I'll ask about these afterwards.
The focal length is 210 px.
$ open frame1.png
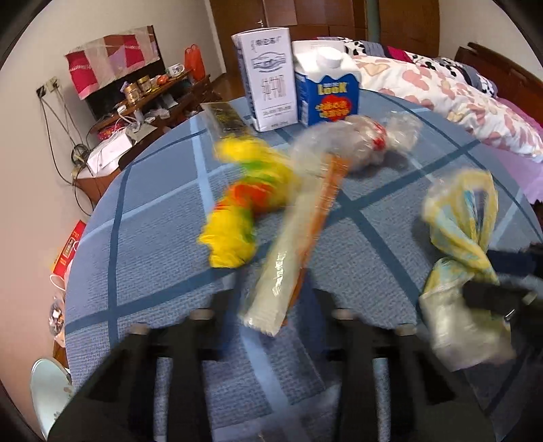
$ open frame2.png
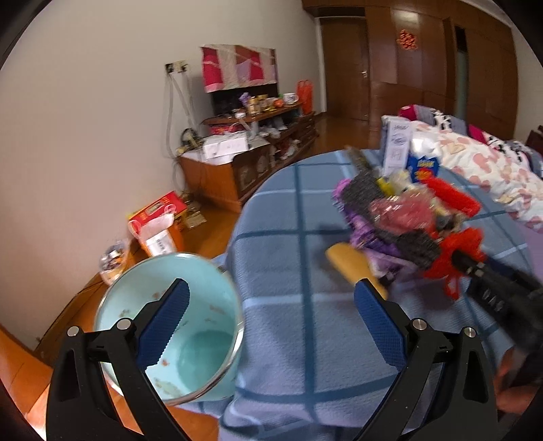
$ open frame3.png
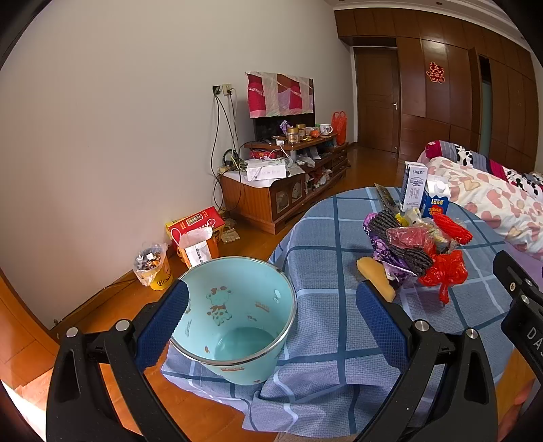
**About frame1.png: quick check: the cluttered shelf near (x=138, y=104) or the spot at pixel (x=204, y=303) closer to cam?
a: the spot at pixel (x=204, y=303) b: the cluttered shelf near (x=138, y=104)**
a

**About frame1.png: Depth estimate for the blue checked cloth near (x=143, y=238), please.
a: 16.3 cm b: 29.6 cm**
a

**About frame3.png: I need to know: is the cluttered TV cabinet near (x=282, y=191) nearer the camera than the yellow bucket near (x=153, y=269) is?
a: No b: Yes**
a

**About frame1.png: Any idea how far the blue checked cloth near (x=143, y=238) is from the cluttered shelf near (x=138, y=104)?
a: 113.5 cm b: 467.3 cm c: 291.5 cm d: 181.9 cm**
a

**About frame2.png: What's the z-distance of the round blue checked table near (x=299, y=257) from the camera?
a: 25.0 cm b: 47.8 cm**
a

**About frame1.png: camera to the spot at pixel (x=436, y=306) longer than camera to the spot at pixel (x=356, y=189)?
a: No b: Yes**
a

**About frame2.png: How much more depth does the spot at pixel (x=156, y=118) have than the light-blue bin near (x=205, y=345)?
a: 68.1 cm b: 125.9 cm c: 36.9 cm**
a

